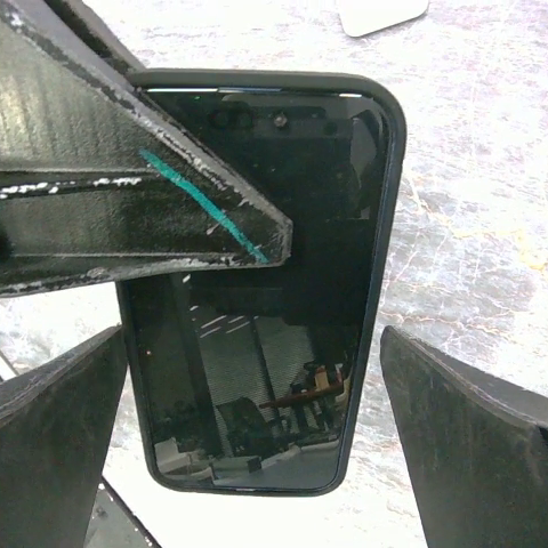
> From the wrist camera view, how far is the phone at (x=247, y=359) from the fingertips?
around 1.2 cm
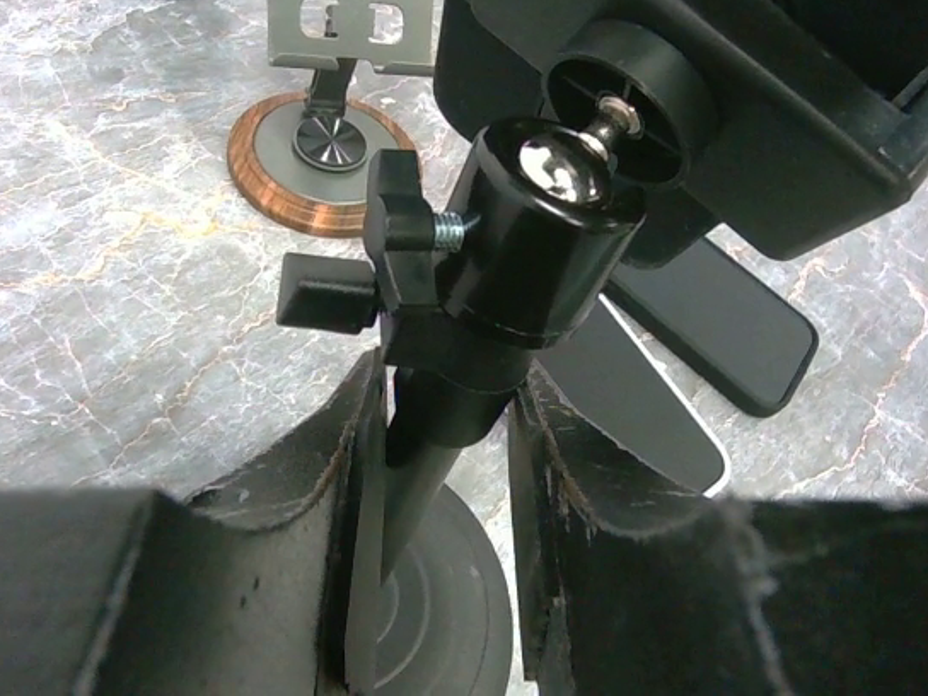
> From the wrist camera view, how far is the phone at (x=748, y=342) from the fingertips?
around 23.1 cm
